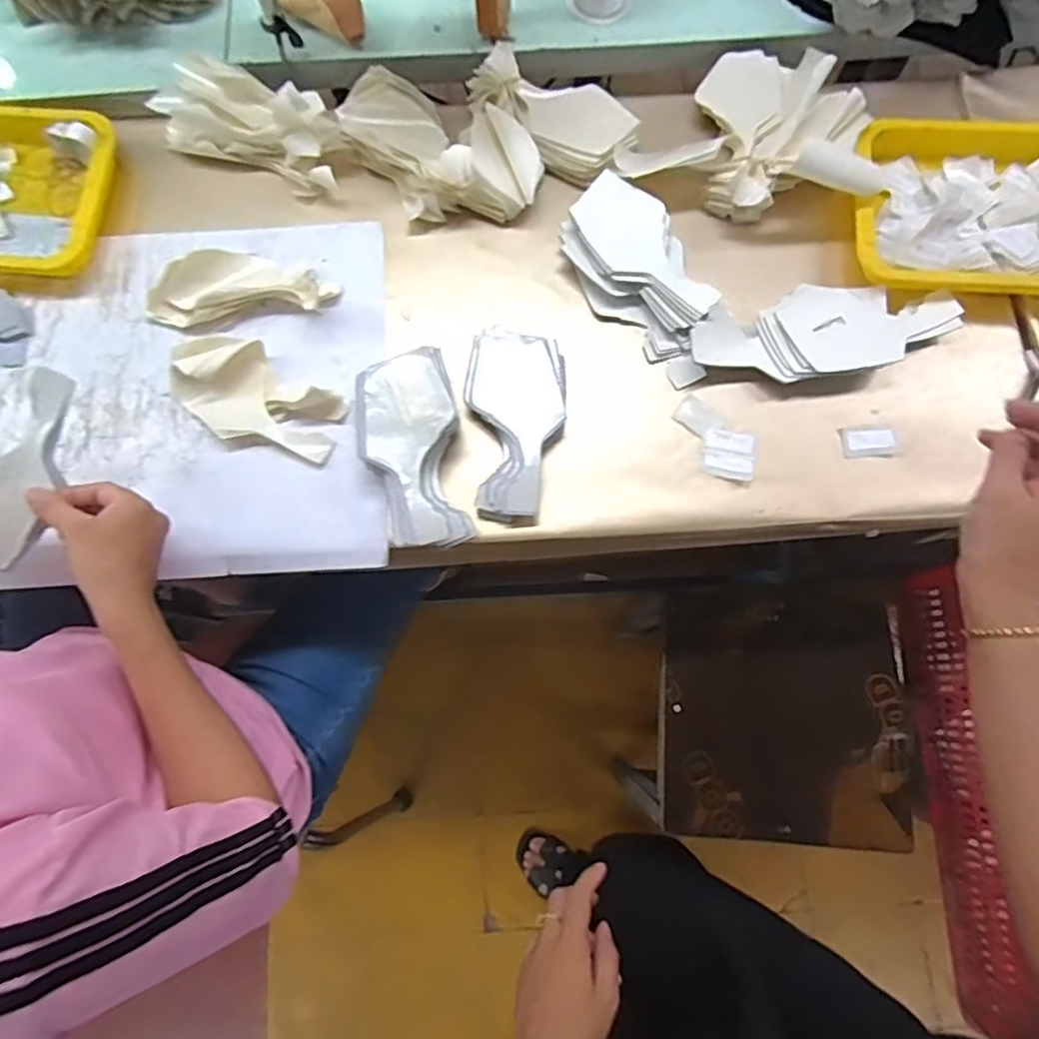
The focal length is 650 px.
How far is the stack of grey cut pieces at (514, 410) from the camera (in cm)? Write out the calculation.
Edge pixels: (514, 332), (514, 526)
True span ≈ 19.5 cm
Span in the image = 526 − 332 = 194 px
Depth = focal length × true span ÷ span in the image = 650 × 19.5 ÷ 194 = 65.3 cm
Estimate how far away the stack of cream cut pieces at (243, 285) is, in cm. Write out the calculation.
Edge pixels: (146, 313), (339, 286)
True span ≈ 20.5 cm
Span in the image = √((339 − 146)² + (313 − 286)²) = 195 px
Depth = focal length × true span ÷ span in the image = 650 × 20.5 ÷ 195 = 68.3 cm
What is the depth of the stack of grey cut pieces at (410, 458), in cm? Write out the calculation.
Edge pixels: (397, 355), (425, 547)
True span ≈ 18.8 cm
Span in the image = √((425 − 397)² + (547 − 355)²) = 194 px
Depth = focal length × true span ÷ span in the image = 650 × 18.8 ÷ 194 = 63.0 cm
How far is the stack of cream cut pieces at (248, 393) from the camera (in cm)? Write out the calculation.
Edge pixels: (174, 347), (331, 454)
True span ≈ 19.1 cm
Span in the image = √((331 − 174)² + (454 − 347)²) = 190 px
Depth = focal length × true span ÷ span in the image = 650 × 19.1 ÷ 190 = 65.3 cm
